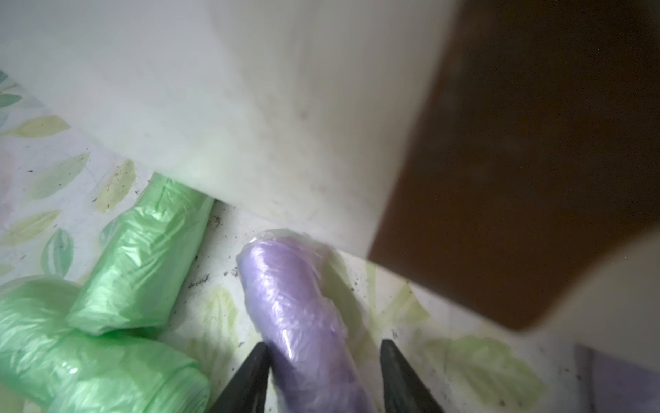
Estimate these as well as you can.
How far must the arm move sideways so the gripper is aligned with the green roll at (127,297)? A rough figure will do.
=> Left: 4 in
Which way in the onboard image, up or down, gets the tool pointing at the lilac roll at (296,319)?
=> Up
